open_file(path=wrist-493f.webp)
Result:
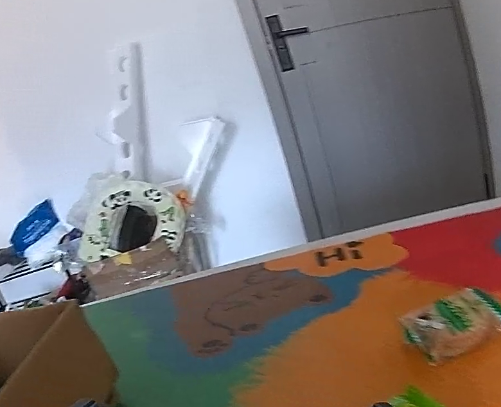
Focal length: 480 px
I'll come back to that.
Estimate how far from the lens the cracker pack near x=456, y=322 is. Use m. about 0.33 meters
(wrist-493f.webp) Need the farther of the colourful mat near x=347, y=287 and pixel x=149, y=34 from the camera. pixel x=149, y=34
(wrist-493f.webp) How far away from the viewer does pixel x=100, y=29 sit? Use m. about 1.88 meters
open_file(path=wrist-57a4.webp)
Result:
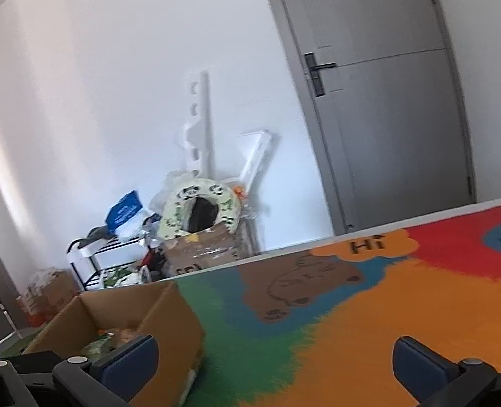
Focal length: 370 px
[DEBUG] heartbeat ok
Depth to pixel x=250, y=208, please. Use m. about 2.04 meters
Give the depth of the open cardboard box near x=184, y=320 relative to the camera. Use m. about 0.37 meters
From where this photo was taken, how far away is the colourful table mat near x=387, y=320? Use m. about 0.37 meters
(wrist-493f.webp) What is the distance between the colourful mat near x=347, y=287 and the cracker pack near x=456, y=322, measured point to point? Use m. about 0.15 meters
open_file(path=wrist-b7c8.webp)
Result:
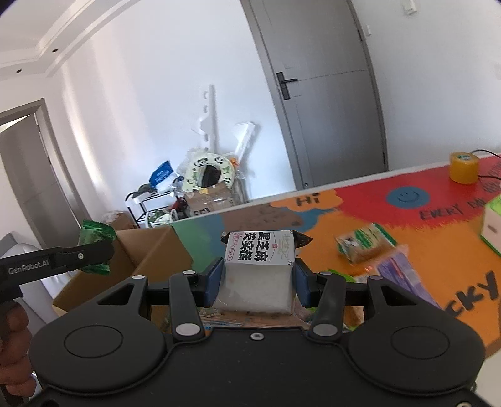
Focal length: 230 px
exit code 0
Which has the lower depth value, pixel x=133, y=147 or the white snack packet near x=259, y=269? the white snack packet near x=259, y=269
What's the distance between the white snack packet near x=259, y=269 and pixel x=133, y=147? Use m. about 2.38 meters
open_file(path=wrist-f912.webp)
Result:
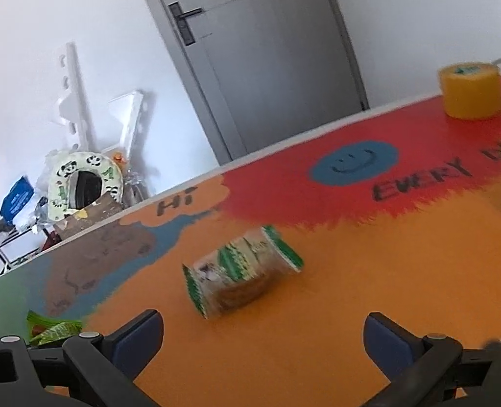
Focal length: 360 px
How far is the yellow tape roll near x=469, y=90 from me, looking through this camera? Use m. about 0.35 meters
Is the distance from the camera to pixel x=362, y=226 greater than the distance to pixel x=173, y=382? yes
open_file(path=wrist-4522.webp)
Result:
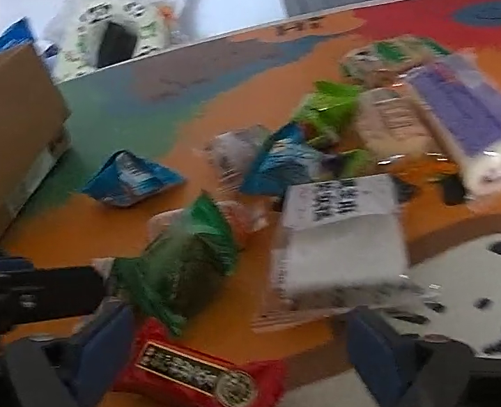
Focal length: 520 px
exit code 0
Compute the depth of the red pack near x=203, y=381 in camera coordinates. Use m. about 0.18 meters
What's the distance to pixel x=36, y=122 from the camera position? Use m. about 0.39 meters
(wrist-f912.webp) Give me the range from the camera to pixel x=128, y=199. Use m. about 1.75 meters
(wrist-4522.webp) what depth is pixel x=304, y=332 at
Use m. about 0.21 meters
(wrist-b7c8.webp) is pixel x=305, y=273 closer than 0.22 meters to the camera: yes
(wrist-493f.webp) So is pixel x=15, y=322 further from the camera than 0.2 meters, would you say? yes
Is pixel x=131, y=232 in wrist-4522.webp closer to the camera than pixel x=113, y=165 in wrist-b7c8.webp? yes
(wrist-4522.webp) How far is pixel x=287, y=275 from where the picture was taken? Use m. about 0.21 meters
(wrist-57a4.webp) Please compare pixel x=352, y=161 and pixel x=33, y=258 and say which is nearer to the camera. pixel x=352, y=161
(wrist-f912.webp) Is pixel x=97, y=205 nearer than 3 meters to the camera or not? yes
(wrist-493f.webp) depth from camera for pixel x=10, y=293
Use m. about 2.13 meters
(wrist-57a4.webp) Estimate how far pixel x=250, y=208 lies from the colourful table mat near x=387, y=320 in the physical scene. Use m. about 1.69 meters
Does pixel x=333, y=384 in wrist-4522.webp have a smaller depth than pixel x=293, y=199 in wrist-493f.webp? yes
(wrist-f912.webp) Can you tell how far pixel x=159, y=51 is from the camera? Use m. about 1.69 meters
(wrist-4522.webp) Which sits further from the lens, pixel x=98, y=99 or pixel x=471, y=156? pixel x=98, y=99
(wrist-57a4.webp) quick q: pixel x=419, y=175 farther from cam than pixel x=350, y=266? yes
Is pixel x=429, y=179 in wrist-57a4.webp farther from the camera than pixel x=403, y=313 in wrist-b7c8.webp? yes
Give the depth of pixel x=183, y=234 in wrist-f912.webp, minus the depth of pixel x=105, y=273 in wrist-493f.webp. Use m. -1.44 meters
